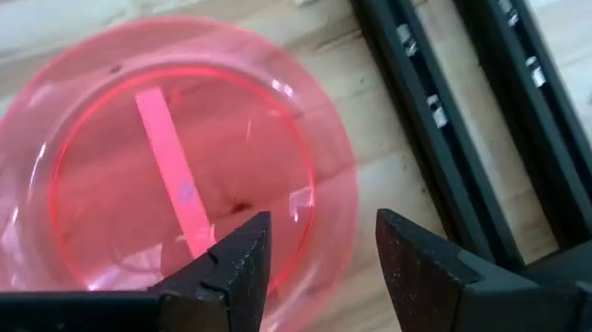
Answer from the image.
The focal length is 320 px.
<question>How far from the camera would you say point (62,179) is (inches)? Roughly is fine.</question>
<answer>6 in</answer>
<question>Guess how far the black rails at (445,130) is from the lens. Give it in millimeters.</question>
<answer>149 mm</answer>
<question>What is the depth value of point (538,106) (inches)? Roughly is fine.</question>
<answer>6 in</answer>
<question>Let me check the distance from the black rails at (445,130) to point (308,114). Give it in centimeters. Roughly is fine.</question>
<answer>7 cm</answer>
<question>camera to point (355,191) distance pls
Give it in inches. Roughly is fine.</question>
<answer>6 in</answer>
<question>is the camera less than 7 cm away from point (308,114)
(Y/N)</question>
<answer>N</answer>
